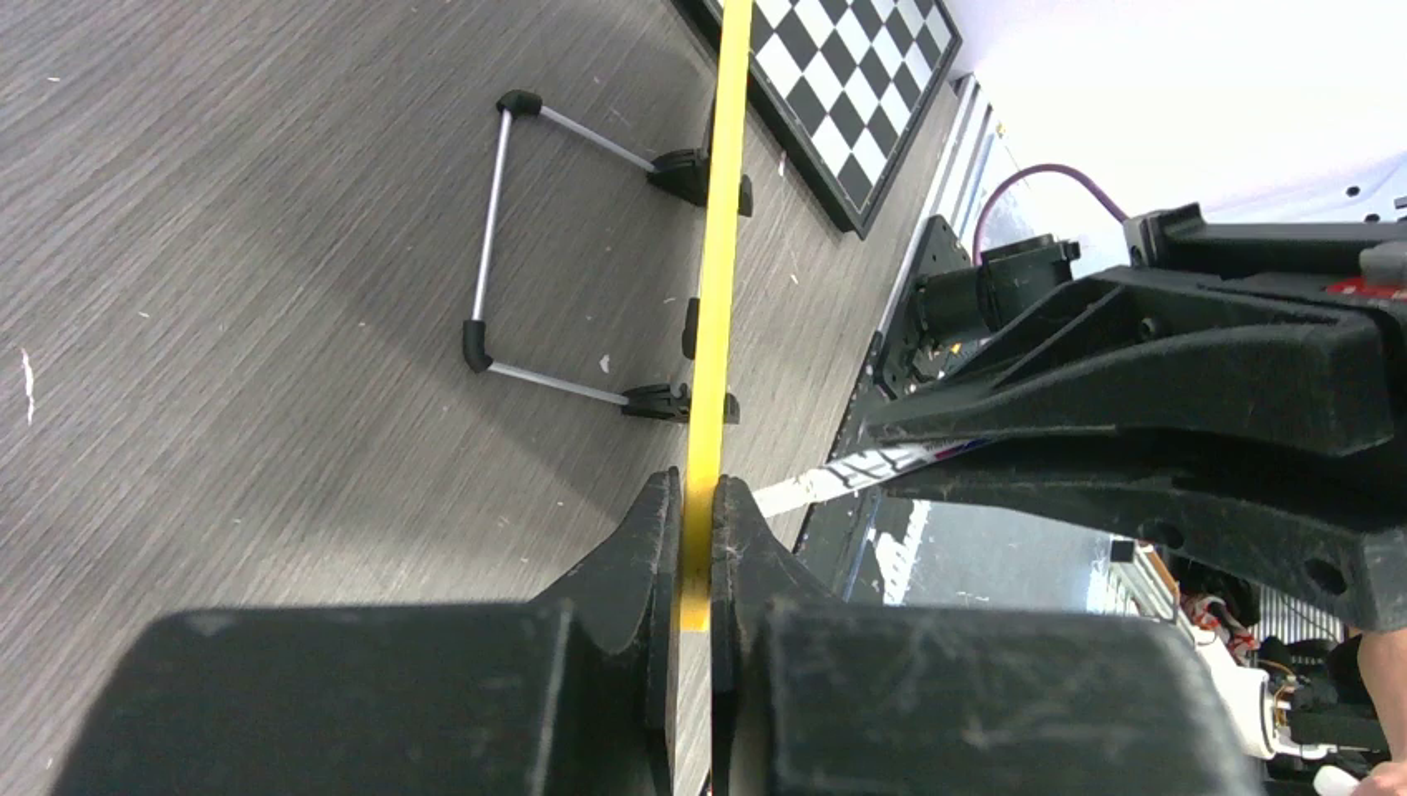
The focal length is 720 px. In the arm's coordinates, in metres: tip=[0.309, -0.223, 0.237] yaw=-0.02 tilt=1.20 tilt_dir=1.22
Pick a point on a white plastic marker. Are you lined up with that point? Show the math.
White plastic marker: at (866, 468)
Going straight down, the gripper lands at: (370, 518)
Error right in the picture ≈ 0.076 m
Error up in the picture ≈ 0.011 m
Picture right, in the arm's axes = (cos(yaw), sin(yaw)) = (cos(-0.02), sin(-0.02)) = (1.000, -0.020)
Picture up, in the arm's axes = (-sin(yaw), cos(yaw)) = (0.020, 1.000)
Move = error right × picture right + error up × picture up = 0.076 × (1.000, -0.020) + 0.011 × (0.020, 1.000) = (0.076, 0.009) m
Target = tip + move = (0.309, -0.223) + (0.076, 0.009) = (0.385, -0.214) m
Length of the move = √(0.076² + 0.009²) = 0.077 m
Lined up (within 0.02 m)? 0.077 ≥ 0.02, so no
